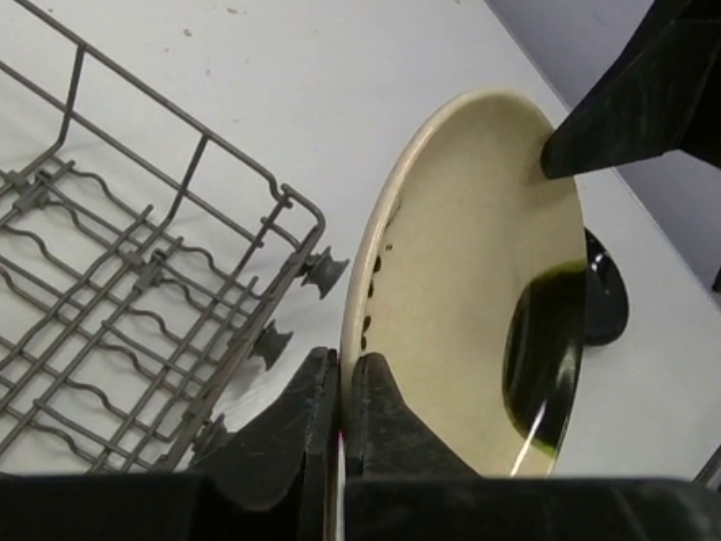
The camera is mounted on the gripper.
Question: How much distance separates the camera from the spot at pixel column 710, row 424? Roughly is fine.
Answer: The spot at pixel column 710, row 424 lies at roughly 61 cm from the camera.

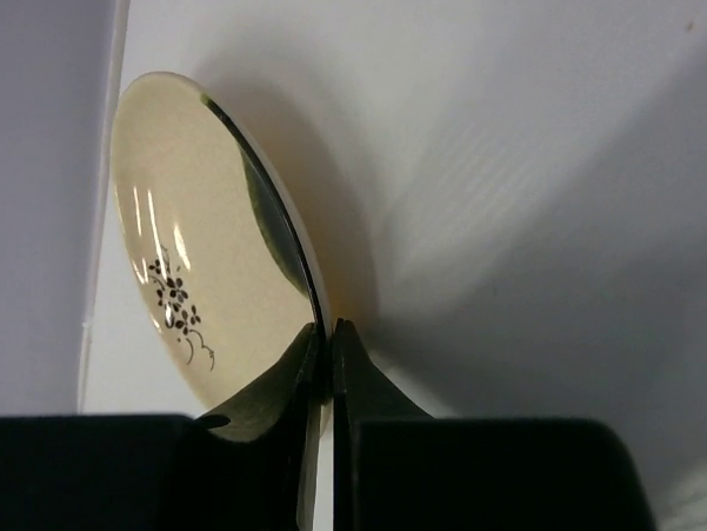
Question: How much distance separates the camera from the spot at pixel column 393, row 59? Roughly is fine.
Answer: The spot at pixel column 393, row 59 lies at roughly 11 cm from the camera.

